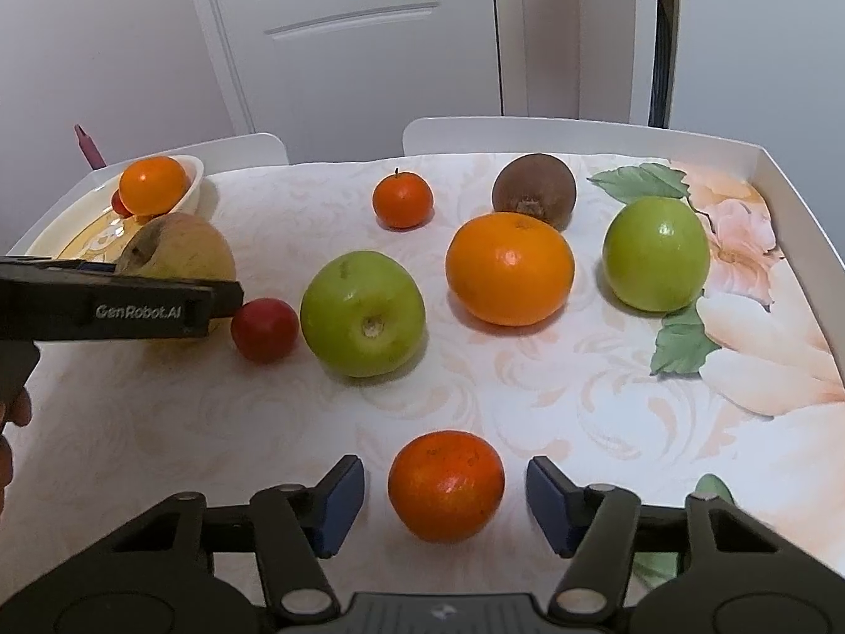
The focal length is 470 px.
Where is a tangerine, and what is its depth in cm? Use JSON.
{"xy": [446, 486], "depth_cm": 12.9}
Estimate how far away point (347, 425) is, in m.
0.190
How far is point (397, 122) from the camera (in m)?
1.159
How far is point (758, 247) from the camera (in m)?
0.240
